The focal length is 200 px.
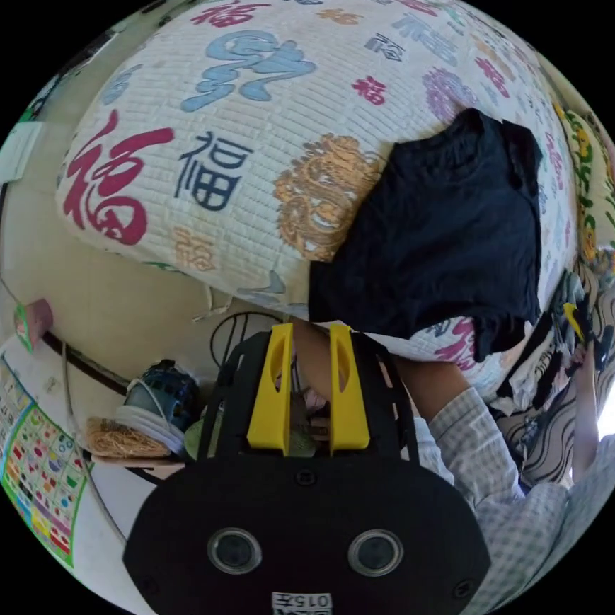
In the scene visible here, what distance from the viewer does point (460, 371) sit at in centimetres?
31.6

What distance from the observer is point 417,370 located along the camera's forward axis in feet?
1.12

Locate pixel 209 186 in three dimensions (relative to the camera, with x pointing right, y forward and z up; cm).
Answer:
(-9.7, 16.2, 12.0)

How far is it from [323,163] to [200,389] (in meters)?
0.95

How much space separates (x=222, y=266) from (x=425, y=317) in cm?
27.3

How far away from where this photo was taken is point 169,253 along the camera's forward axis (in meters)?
0.19

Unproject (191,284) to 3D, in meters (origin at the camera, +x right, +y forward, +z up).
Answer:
(-0.415, 0.641, 0.086)

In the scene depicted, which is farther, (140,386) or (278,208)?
(140,386)

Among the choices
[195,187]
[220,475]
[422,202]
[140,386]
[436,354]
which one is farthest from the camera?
[140,386]

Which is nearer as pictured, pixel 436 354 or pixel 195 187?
pixel 195 187

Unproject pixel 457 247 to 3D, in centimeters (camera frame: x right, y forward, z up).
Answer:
(21.4, 22.9, 9.0)

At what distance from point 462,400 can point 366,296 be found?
10.83 inches

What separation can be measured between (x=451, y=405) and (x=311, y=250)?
349 mm

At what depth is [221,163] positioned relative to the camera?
156 millimetres

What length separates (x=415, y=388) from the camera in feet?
1.11

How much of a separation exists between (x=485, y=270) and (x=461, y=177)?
6.03 inches

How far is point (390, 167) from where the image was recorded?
18.5 cm

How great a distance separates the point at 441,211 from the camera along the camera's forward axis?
0.21 m

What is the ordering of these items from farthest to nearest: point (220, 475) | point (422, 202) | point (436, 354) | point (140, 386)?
point (140, 386)
point (436, 354)
point (422, 202)
point (220, 475)

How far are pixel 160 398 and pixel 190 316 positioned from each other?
324 millimetres

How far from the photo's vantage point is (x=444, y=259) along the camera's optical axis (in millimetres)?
229

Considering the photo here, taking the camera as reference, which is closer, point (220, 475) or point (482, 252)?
point (220, 475)

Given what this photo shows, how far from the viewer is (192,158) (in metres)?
0.15
